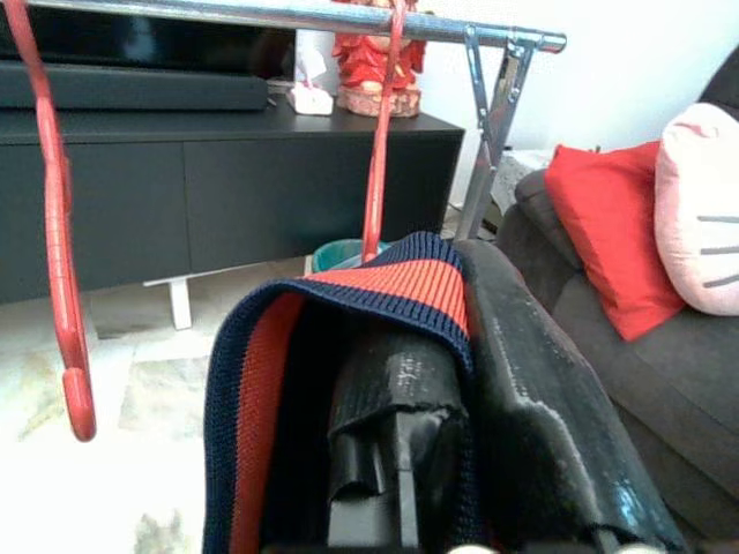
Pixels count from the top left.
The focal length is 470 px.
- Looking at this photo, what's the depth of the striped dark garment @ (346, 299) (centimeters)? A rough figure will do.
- Approx. 6cm.
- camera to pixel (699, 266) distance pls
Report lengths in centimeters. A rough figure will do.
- Approx. 76cm.
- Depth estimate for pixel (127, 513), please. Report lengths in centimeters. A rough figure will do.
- Approx. 82cm.
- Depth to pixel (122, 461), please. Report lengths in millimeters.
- Approx. 897mm.
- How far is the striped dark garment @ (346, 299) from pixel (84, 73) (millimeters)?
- Approx. 1081mm.
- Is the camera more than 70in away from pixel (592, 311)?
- Nope.
